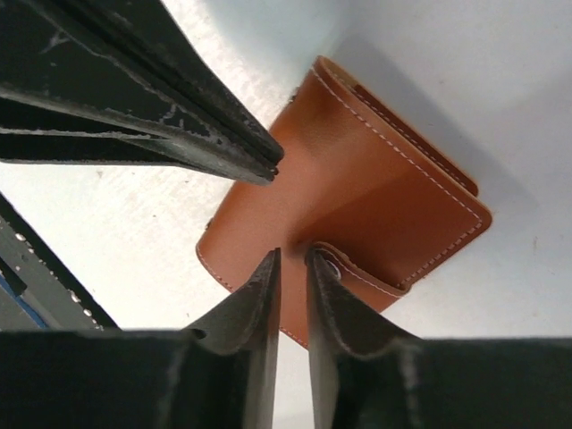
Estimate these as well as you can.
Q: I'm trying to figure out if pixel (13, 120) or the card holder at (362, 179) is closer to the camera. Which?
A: pixel (13, 120)
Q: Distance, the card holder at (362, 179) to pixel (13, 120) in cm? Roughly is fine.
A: 10
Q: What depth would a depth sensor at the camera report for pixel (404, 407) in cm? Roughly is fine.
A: 3
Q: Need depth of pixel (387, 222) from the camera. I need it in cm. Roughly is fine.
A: 13
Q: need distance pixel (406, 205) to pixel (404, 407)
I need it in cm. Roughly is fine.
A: 10
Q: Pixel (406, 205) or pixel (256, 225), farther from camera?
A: pixel (256, 225)
